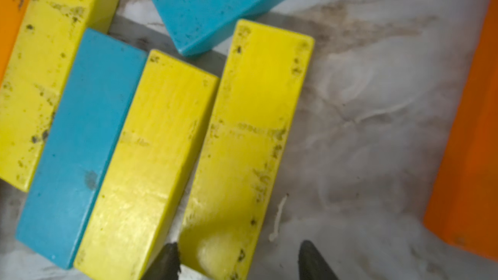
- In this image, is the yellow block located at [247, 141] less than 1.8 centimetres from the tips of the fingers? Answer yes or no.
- No.
